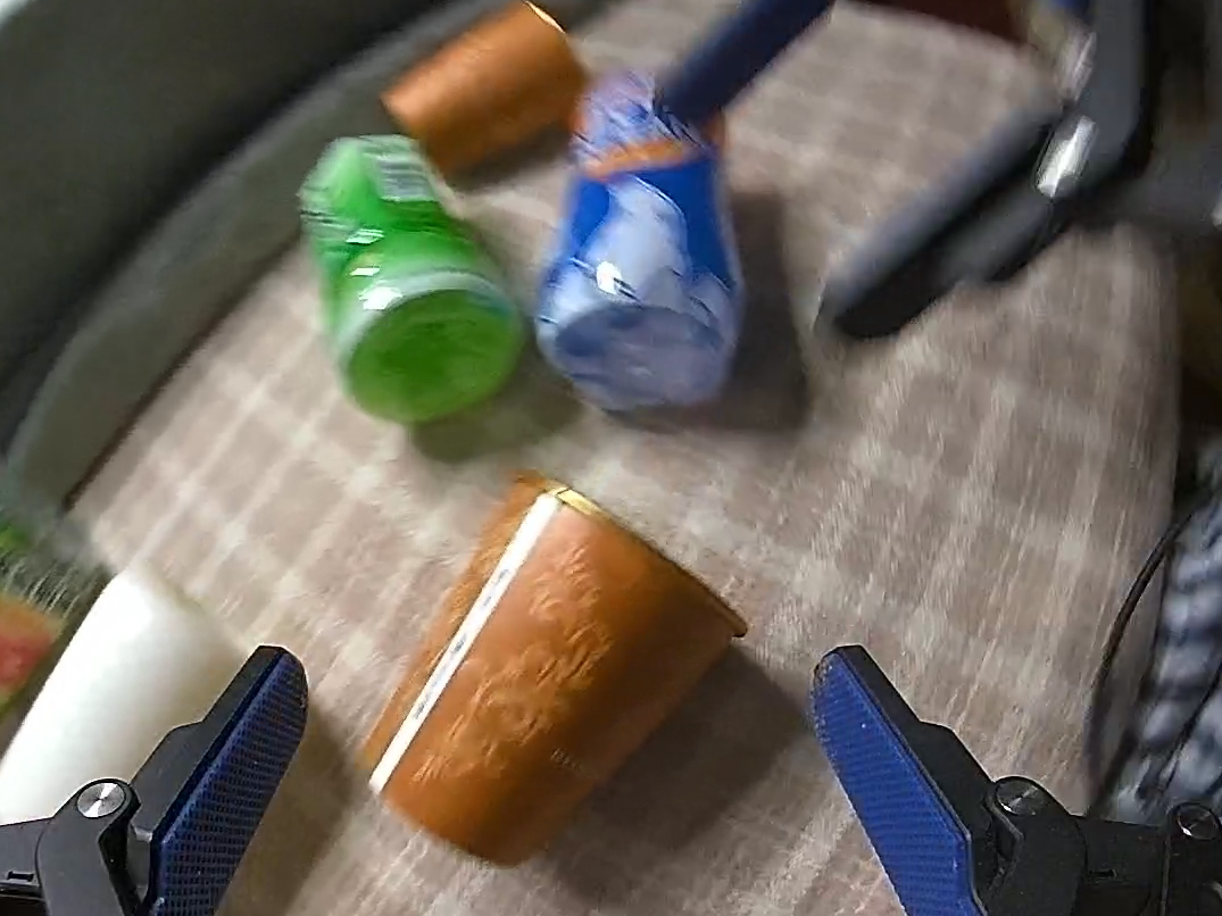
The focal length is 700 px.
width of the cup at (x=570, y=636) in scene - 59mm.
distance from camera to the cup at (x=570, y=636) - 150mm.
